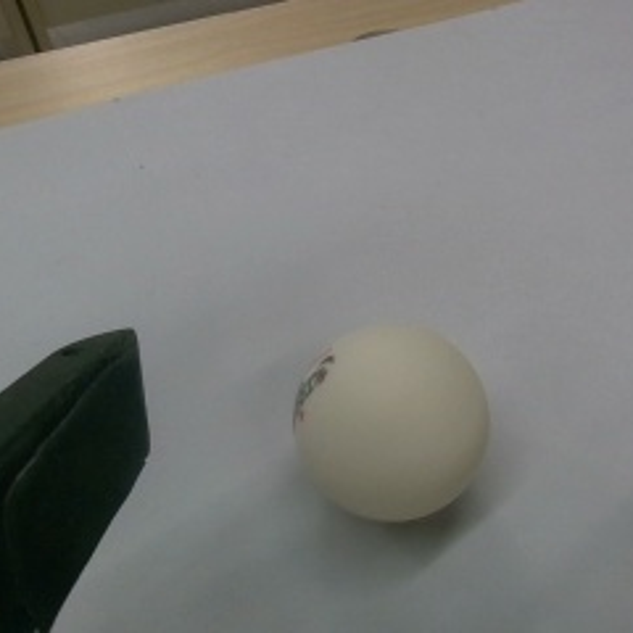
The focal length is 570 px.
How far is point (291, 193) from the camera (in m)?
0.195
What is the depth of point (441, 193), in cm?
19.9
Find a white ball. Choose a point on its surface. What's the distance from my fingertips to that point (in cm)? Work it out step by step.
Where the fingertips would meet: at (394, 354), depth ≈ 11.4 cm
White ball: at (389, 402), depth ≈ 10.4 cm
Ahead = object depth - fingertip depth = 10.4 - 11.4 = -1.0 cm
Right of the fingertips ≈ -0.2 cm
Down from the fingertips ≈ 0.8 cm
Total distance = √(ahead² + right² + down²) = √((-1.0)² + (-0.2)² + 0.8²) = 1.3 cm
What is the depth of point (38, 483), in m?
0.062
